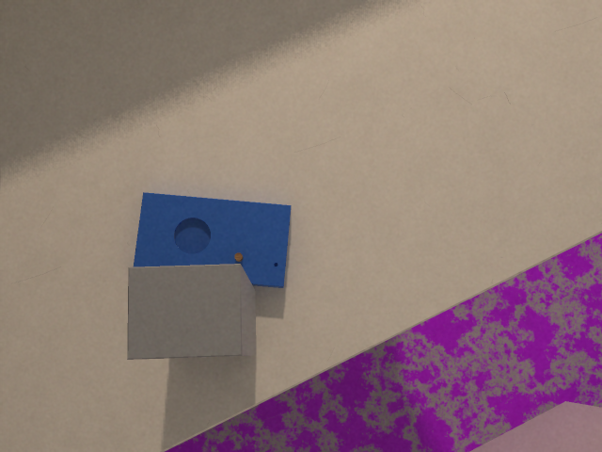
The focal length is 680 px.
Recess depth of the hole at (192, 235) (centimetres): 0.5 cm
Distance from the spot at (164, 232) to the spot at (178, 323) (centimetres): 23.1 cm
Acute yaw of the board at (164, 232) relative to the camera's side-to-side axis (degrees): 5 degrees
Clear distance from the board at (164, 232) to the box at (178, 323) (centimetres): 0.5 cm
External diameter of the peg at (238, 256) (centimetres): 0.8 cm
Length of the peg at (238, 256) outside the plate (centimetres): 0.9 cm
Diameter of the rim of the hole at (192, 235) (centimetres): 3.9 cm
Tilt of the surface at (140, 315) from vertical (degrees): 90 degrees
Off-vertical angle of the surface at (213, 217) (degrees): 90 degrees
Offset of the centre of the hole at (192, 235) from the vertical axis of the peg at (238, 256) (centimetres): 5.5 cm
